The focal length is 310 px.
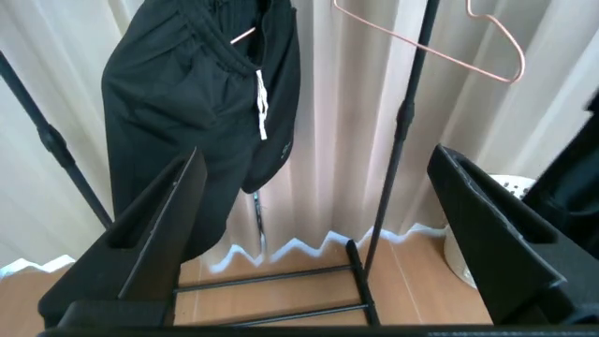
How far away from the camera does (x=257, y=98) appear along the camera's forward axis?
1.904 ft

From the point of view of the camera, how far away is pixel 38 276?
52.91 inches

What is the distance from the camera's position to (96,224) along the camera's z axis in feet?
3.623

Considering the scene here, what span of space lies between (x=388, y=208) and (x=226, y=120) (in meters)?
0.931

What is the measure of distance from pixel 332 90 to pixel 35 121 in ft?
2.110

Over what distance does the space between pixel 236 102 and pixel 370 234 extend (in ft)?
3.477

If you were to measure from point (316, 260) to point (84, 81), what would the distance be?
1035mm

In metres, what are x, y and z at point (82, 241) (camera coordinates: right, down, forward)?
(-0.836, 0.290, 1.181)

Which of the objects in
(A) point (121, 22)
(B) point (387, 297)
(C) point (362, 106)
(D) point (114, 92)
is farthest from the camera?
(B) point (387, 297)

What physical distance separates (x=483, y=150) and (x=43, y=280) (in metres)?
1.872

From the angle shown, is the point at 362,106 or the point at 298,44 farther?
the point at 362,106

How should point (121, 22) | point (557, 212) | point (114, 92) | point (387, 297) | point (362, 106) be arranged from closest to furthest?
point (114, 92)
point (557, 212)
point (121, 22)
point (362, 106)
point (387, 297)

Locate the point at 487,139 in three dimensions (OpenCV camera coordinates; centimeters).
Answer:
(61.5, -9.0, 99.1)

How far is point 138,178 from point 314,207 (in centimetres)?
75.9

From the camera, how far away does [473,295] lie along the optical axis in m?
1.183

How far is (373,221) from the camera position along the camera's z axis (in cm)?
137.9

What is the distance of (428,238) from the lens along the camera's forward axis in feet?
4.543

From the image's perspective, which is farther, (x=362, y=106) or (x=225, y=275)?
(x=225, y=275)

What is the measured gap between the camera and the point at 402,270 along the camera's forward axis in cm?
126.8

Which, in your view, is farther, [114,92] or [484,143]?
[484,143]

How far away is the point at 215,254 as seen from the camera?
1258 millimetres

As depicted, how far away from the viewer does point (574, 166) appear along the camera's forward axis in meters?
0.472

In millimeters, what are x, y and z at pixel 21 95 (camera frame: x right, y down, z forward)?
(-467, -121, 514)
